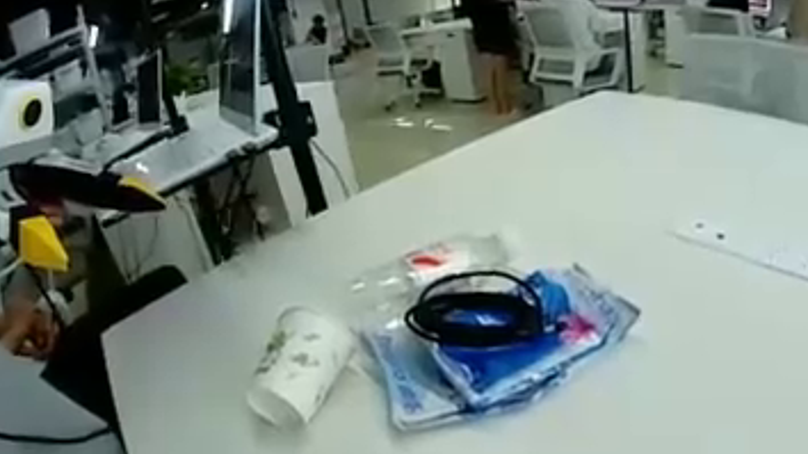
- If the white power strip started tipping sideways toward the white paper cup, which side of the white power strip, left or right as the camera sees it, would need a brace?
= left
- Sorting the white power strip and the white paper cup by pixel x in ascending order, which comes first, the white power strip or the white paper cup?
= the white paper cup
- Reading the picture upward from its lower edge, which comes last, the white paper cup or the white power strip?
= the white power strip
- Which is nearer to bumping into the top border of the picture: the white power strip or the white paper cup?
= the white power strip
